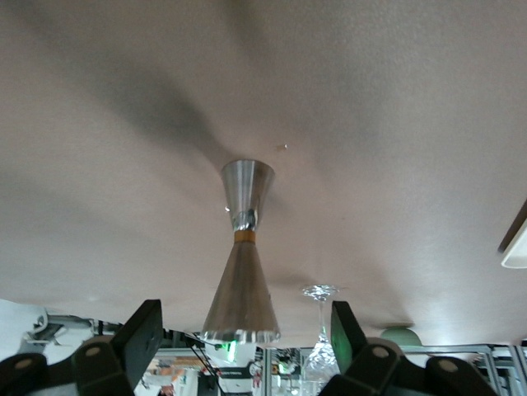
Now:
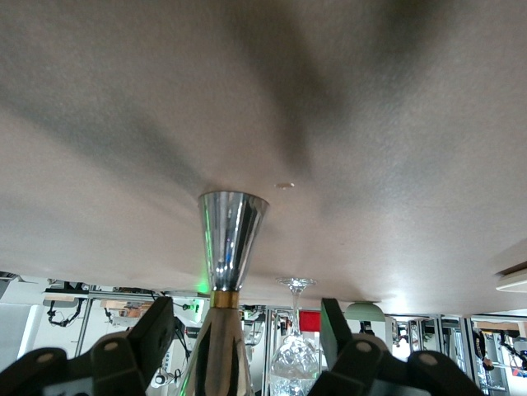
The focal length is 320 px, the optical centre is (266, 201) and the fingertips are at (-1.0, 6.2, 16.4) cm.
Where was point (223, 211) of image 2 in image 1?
[240, 181]
